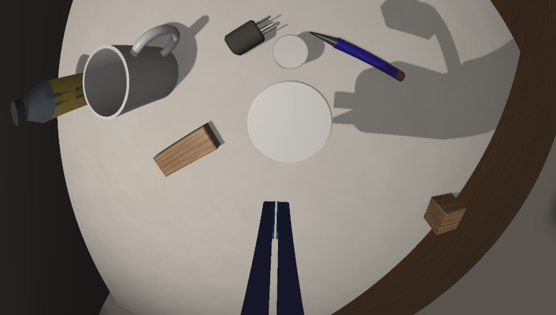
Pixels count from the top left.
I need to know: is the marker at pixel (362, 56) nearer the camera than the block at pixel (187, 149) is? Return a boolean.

true

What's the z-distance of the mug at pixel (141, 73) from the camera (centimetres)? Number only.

14.0

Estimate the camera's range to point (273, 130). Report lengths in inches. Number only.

9.4

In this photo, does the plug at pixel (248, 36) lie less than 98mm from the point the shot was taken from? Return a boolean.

false

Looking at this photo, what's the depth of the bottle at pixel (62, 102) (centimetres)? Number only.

14.6

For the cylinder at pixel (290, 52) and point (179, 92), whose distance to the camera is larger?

point (179, 92)

